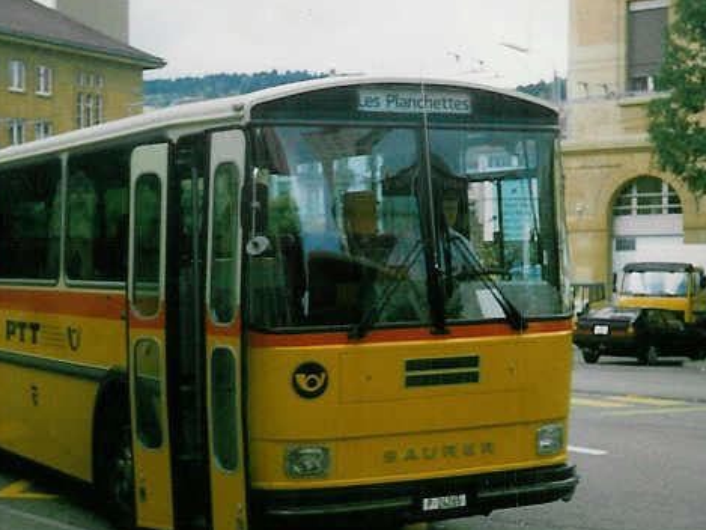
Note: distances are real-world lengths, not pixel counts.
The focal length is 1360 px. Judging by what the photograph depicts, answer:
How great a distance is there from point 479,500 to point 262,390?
4.73 ft

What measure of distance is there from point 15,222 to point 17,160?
50 centimetres

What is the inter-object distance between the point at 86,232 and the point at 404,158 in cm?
280

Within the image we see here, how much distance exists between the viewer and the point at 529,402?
25.8 feet

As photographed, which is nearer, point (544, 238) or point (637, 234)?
point (544, 238)

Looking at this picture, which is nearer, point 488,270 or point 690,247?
point 488,270

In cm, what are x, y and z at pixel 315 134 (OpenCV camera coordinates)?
(-21, -71, 745)

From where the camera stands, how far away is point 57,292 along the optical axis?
32.4ft

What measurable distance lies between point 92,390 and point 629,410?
9.92 meters

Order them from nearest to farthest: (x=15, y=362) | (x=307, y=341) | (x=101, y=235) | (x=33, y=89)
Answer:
(x=307, y=341) → (x=101, y=235) → (x=15, y=362) → (x=33, y=89)

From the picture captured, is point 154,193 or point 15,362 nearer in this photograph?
point 154,193

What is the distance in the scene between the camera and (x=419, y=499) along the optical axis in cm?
745

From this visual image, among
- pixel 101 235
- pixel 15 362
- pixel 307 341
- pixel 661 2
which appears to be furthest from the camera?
pixel 661 2

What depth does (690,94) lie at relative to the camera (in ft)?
96.7

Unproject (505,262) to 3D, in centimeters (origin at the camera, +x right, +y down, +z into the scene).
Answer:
(87, -1, 786)

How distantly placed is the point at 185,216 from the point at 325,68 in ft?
5.01

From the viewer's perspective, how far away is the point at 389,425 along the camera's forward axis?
7.38m

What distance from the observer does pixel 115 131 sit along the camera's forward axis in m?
9.07

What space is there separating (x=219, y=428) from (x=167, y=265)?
108 centimetres

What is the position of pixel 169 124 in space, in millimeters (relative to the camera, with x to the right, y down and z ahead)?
(-1115, -855, 8198)

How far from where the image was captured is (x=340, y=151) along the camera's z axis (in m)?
7.45

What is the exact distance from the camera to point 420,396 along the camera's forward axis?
746cm

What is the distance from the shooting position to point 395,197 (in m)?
7.51
